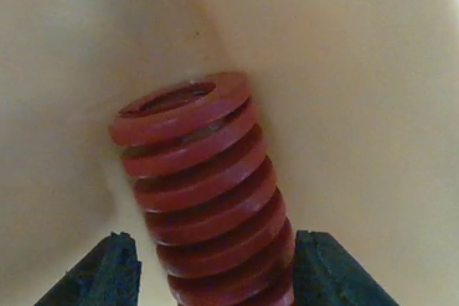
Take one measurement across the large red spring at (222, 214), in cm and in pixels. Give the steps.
True span ≈ 2.8 cm
Edge pixels: (152, 236), (281, 197)
Span in the image = √((281 − 152)² + (236 − 197)²) = 135 px
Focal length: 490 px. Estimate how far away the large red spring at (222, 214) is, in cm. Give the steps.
Distance = focal length × true span ÷ span in the image = 490 × 2.8 ÷ 135 = 10.2 cm
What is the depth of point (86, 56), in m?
0.104
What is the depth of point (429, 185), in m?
0.092
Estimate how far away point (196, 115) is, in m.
0.094
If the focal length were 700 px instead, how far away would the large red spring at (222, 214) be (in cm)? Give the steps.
Distance = focal length × true span ÷ span in the image = 700 × 2.8 ÷ 135 = 14.5 cm
